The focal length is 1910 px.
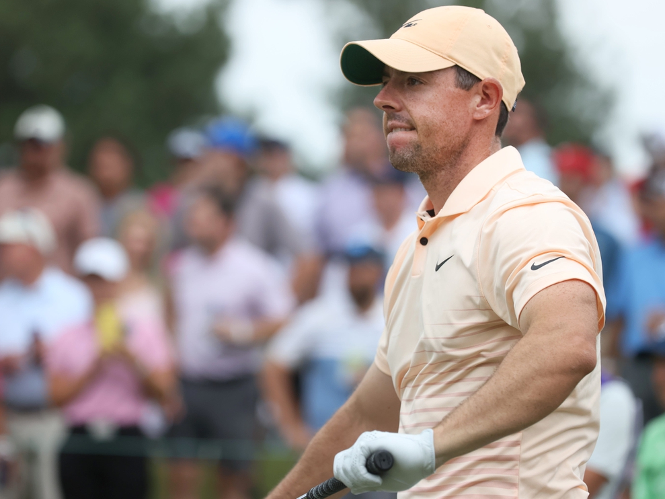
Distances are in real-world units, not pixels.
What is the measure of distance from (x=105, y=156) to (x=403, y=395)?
12989mm

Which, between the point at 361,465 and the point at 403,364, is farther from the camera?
the point at 403,364

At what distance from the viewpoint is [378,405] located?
253 inches

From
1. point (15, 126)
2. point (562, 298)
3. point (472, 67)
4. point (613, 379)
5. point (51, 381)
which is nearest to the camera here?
point (562, 298)

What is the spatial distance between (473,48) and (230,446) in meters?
9.21

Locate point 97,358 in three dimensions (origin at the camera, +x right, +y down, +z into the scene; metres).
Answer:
(-1.71, 0.79, 13.94)

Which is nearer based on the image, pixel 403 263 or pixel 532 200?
pixel 532 200

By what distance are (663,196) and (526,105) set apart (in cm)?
137

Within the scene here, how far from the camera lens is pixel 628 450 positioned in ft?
34.3

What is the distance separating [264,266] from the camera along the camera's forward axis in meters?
15.4

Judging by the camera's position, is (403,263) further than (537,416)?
Yes

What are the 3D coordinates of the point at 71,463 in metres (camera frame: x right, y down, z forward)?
(-1.85, 1.51, 13.57)

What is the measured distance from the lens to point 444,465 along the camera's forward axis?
5.47 m

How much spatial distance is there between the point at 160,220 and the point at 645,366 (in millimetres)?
5808

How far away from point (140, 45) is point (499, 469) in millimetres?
62988

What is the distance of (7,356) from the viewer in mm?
14460

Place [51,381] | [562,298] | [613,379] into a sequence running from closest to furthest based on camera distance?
[562,298]
[613,379]
[51,381]

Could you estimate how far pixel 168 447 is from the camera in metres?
14.4

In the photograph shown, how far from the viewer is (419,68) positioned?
562 cm

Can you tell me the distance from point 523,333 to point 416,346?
803 mm

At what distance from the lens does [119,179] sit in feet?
60.9

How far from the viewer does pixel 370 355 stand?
1352 cm

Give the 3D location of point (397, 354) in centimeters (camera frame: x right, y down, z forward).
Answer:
(20, 32, 591)
